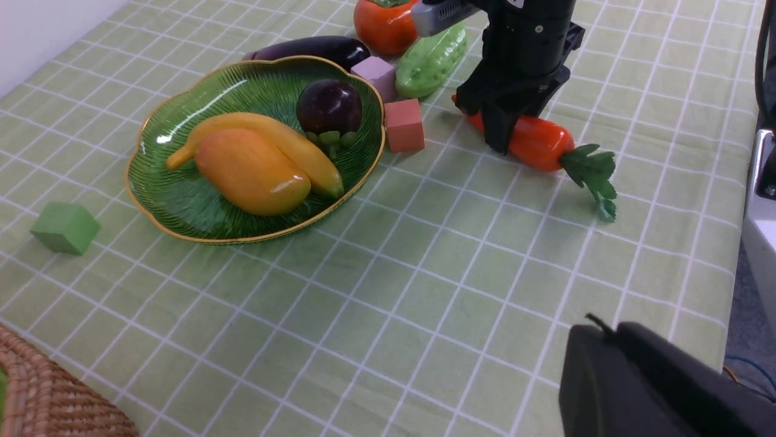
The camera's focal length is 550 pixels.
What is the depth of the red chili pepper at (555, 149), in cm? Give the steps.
True size ≈ 9.9 cm
Edges: (516, 123), (614, 189)
Size in the image = √((614 - 516)² + (189 - 123)²) = 118 px
Distance from the camera = focal length × true size / size in the image = 550 × 9.9 / 118 = 46.1 cm
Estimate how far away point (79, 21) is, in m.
0.689
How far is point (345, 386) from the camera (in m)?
0.403
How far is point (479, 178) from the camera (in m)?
0.508
